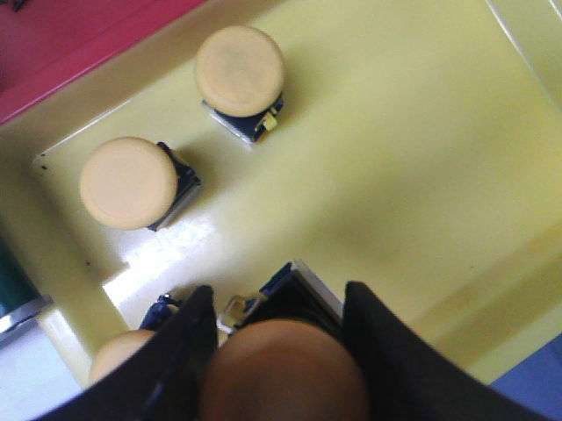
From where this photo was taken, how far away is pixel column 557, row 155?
about 26.6 cm
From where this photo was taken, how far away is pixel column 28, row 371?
about 24.8 cm
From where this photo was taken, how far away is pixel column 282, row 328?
about 9.1 cm
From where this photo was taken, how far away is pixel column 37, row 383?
about 24.8 cm
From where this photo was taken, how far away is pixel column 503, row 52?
about 26.8 cm
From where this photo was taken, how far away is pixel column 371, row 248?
about 25.9 cm
